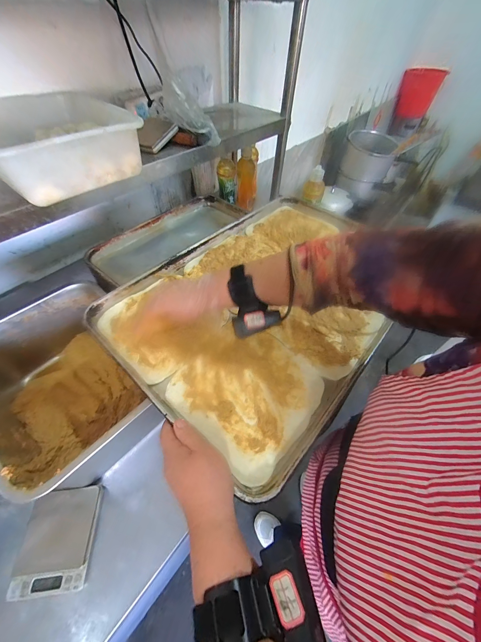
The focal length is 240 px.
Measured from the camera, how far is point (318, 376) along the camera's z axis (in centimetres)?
37.4

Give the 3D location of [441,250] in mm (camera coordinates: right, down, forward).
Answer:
(171, -60, 208)

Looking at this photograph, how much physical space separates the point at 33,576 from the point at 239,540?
0.372m

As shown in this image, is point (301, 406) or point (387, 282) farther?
point (301, 406)

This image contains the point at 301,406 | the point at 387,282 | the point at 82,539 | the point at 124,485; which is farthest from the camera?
the point at 124,485

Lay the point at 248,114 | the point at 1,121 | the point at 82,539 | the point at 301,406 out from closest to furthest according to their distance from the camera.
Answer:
the point at 301,406, the point at 82,539, the point at 1,121, the point at 248,114

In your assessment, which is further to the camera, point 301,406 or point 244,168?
point 244,168

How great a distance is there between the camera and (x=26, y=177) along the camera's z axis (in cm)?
38.8

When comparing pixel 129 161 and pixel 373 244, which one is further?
pixel 129 161

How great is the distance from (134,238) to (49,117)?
0.334 metres

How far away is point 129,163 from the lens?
1.597ft

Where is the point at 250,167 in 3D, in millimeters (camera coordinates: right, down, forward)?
(36, -555, 884)

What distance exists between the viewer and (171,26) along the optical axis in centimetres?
70.4

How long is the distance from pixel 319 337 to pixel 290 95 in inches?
32.37

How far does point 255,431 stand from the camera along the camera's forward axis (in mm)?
321

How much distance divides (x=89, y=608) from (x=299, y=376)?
45.7 cm

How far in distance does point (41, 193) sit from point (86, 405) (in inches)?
15.22

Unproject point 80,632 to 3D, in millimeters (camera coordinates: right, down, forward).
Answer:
(-225, 437, 343)

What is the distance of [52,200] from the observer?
43.1cm

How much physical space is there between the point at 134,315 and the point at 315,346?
0.981 ft

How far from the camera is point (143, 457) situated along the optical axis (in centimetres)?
46.8

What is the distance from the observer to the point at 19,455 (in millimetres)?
370

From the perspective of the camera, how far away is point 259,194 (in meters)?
1.370
